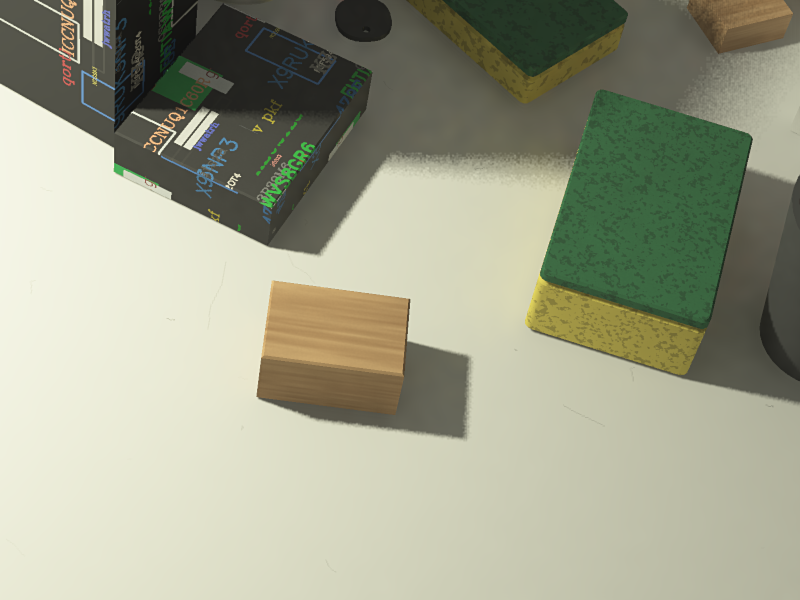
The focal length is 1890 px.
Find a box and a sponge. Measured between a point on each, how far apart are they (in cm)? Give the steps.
Box: at (242, 123), depth ≈ 80.5 cm
Sponge: at (641, 233), depth ≈ 78.0 cm
Difference in the image plane ≈ 17.4 cm
Depth difference = 80.5 - 78.0 = 2.5 cm
Distance = √(difference in the image plane² + depth difference²) = √(17.4² + 2.5²) = 17.6 cm
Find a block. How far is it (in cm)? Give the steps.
Pixel: (334, 348)
Opposite edges: (264, 338), (405, 357)
Apparent span = √((405 - 264)² + (357 - 338)²) = 142 px
Physical span ≈ 5.6 cm
Depth = focal length · physical span / apparent span = 1890 · 5.6 / 142 = 74.5 cm
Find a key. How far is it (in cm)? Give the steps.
Pixel: (363, 20)
Opposite edges: (335, 21), (391, 21)
Apparent span = 391 - 335 = 56 px
Physical span ≈ 2.7 cm
Depth = focal length · physical span / apparent span = 1890 · 2.7 / 56 = 91.1 cm
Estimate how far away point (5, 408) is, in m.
0.737
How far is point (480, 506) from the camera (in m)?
0.739
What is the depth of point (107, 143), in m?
0.822
